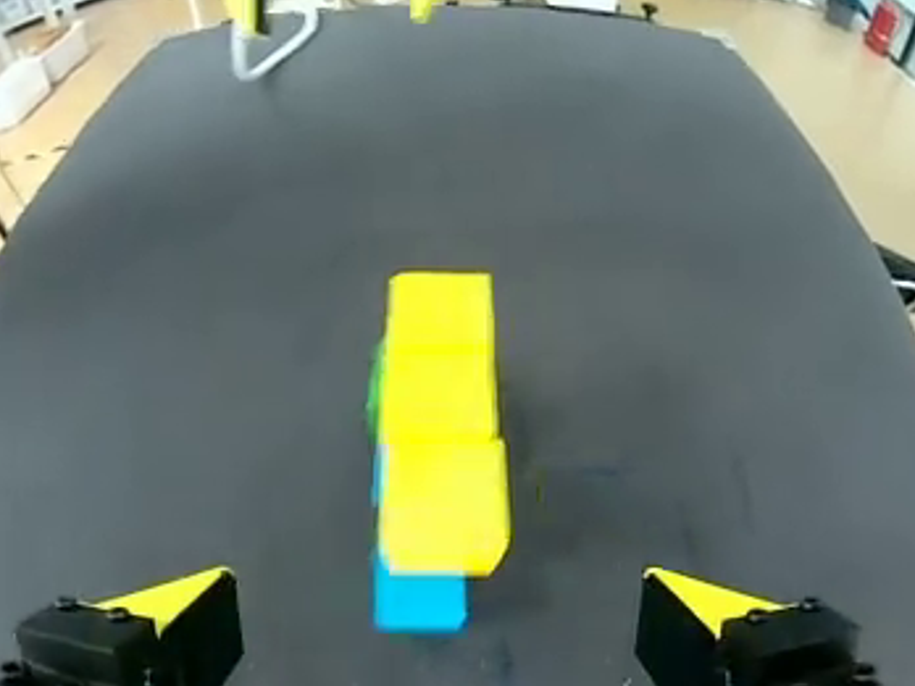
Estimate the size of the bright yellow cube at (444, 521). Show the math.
Actual size ≈ 3.4 cm
Edges: (444, 442), (444, 571)
Size in pixels = 571 - 442 = 129 px
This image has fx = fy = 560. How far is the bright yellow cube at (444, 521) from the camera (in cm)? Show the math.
Depth = focal length * actual size / size in pixels = 560 * 3.4 / 129 = 14.8 cm
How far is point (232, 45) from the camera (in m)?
0.479
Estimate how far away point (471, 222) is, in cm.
31.7
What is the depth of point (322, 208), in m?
0.325
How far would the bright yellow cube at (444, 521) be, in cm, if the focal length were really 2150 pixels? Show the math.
Depth = focal length * actual size / size in pixels = 2150 * 3.4 / 129 = 56.7 cm
